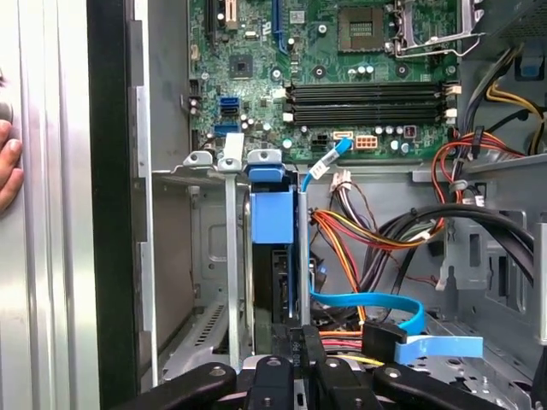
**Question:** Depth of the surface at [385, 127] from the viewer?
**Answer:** roughly 30.6 cm

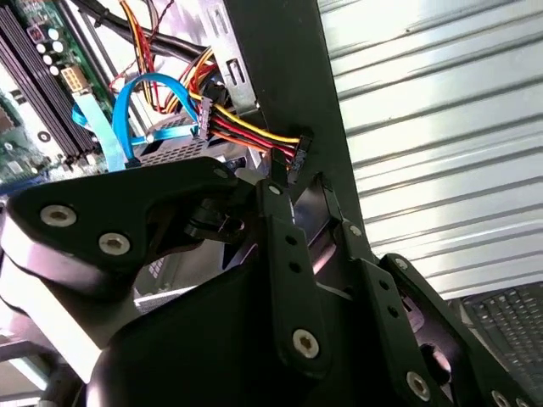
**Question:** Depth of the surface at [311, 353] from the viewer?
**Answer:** roughly 6.4 cm

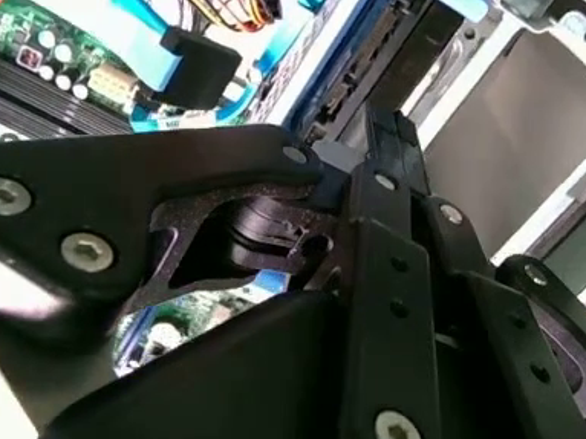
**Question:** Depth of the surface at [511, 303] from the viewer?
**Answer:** roughly 9.7 cm

